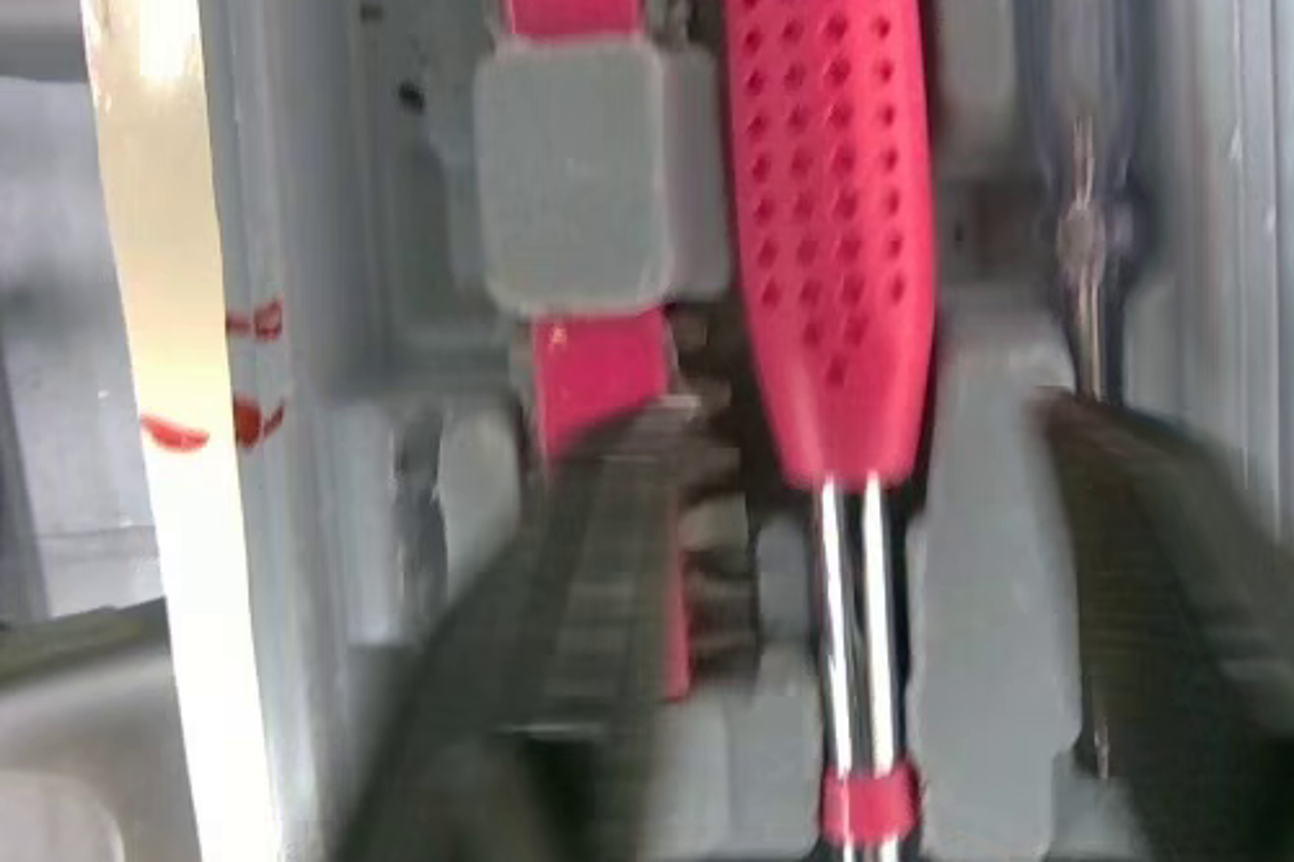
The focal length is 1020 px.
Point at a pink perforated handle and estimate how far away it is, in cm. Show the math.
Pixel: (826, 99)
Endpoints: (731, 117), (923, 104)
Size in the image = √((923 - 731)² + (117 - 104)²) = 192 px
Physical size ≈ 2.1 cm
Distance from the camera = focal length · physical size / size in the image = 1020 · 2.1 / 192 = 11.2 cm
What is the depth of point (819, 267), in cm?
11.2
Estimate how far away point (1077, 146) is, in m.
0.12
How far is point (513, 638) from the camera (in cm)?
6.7
